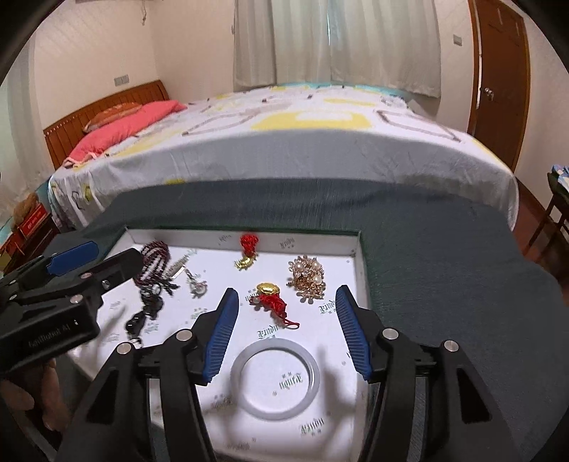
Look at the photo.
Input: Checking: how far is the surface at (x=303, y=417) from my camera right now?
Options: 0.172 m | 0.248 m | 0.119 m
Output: 0.119 m
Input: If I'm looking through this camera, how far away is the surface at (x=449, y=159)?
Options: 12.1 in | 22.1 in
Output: 12.1 in
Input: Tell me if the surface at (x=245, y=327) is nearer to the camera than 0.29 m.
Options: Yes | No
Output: Yes
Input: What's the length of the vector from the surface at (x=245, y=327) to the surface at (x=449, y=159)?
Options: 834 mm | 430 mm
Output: 430 mm
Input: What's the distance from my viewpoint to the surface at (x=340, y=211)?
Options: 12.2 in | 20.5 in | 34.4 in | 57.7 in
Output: 12.2 in
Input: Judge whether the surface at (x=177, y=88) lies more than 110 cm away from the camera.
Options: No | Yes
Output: Yes
